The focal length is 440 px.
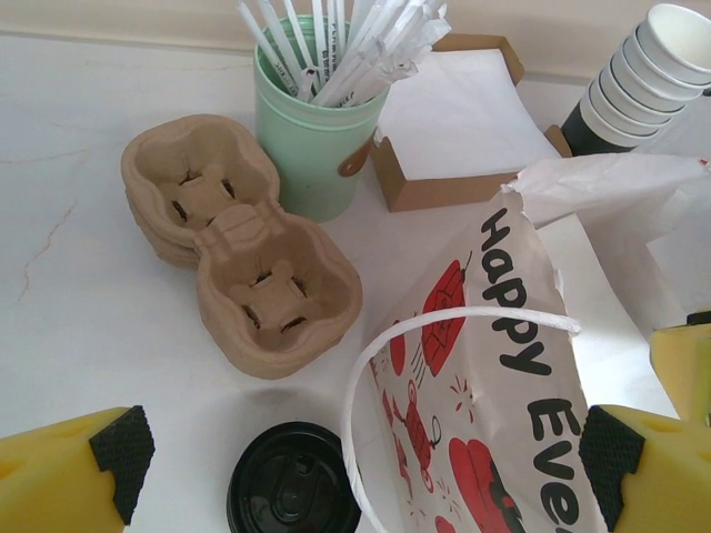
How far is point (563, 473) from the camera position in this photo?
148 millimetres

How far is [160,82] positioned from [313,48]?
0.729ft

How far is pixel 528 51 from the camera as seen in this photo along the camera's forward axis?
0.61 meters

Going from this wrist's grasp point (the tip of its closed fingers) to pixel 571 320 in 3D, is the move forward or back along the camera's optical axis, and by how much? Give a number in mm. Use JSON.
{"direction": "forward", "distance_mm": 58}

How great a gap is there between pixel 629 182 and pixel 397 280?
25.6 centimetres

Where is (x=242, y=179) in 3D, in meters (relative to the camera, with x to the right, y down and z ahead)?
(-0.095, -0.073, 0.367)

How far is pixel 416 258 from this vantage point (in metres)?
0.45

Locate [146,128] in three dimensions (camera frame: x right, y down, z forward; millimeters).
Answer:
(-221, -145, 457)

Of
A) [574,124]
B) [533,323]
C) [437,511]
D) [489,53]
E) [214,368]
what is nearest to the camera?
[533,323]

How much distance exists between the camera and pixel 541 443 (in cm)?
15.7

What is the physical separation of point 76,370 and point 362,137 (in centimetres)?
29.6

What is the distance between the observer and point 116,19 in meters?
0.50

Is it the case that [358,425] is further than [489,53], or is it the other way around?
[489,53]

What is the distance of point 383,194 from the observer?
478 mm

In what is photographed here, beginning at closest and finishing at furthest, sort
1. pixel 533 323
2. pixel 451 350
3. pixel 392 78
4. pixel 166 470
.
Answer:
pixel 533 323
pixel 451 350
pixel 392 78
pixel 166 470

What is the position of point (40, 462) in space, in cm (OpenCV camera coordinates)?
(-5.0, 3.1, 6.8)

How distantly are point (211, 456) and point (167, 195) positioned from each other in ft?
0.69

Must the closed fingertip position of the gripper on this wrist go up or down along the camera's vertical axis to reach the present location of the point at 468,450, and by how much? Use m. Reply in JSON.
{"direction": "down", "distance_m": 0.049}

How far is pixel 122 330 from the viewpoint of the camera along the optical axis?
1.194 ft

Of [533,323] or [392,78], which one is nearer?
[533,323]

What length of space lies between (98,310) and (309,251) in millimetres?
190

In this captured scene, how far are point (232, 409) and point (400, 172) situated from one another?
10.47 inches

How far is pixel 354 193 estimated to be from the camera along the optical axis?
0.47 metres

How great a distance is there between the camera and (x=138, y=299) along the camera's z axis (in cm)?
37.7

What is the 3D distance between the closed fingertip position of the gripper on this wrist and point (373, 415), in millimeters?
294

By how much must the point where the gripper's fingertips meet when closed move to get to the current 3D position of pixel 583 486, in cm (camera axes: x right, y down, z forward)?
(7.2, 3.7, 4.7)

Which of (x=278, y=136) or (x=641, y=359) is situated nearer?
(x=641, y=359)
